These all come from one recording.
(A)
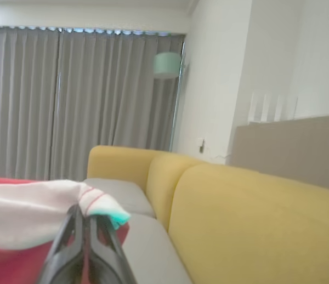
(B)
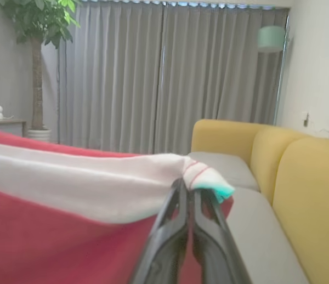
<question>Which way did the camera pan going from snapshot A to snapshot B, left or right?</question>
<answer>Left.</answer>
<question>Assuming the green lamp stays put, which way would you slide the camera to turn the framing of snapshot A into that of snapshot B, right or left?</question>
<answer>Left.</answer>
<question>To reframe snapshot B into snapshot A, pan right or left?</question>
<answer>Right.</answer>
